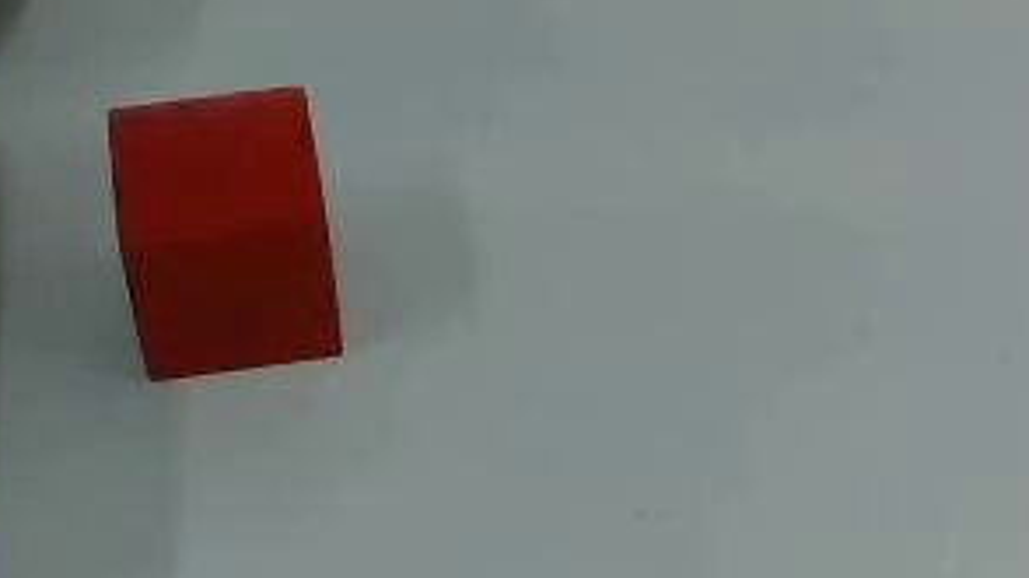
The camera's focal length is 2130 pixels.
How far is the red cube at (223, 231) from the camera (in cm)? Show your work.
Physical size ≈ 6.5 cm
Endpoints: (206, 98), (241, 365)
Apparent size = sqrt((241 - 206)^2 + (365 - 98)^2) = 269 px
Depth = focal length * physical size / apparent size = 2130 * 6.5 / 269 = 51.5 cm
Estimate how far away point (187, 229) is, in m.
0.492
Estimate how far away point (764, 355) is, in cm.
52.2
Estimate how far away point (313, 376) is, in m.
0.527
